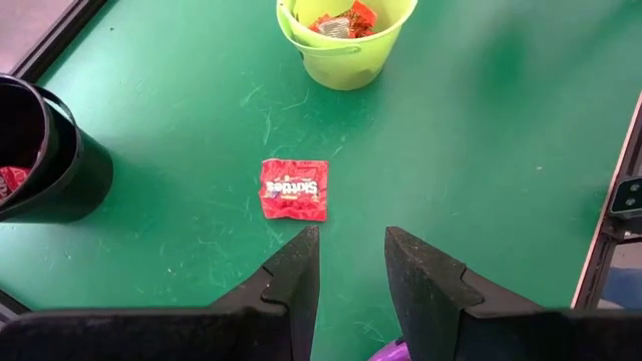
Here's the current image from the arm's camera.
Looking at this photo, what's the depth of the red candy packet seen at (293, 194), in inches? 14.8 in
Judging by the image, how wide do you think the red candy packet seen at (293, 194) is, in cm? 7.6 cm
